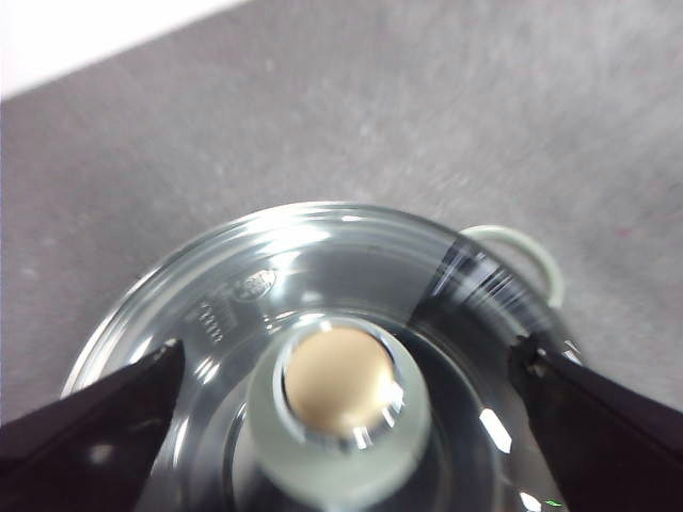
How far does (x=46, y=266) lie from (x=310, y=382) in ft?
1.133

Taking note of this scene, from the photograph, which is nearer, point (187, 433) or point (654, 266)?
point (187, 433)

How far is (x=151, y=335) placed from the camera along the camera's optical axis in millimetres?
239

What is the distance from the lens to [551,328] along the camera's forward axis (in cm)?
25.7

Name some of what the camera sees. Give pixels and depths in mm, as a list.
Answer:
- knob (342, 410): 168 mm

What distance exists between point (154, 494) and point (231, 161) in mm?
328

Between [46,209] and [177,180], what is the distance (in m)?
0.118

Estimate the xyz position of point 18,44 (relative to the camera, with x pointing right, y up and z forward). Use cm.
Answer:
(-33.8, 21.8, 49.5)

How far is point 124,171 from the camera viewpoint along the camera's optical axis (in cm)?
47.3

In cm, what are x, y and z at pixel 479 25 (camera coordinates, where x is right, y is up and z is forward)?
(16.9, 30.2, 63.4)

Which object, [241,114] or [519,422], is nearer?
[519,422]

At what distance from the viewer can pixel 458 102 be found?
54.7 cm

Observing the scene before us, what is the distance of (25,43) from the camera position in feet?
1.633

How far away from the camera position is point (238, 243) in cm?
27.0

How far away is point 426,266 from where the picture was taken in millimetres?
285

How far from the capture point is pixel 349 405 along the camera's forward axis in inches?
6.63

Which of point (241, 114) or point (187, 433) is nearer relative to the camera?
point (187, 433)

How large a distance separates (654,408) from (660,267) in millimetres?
413
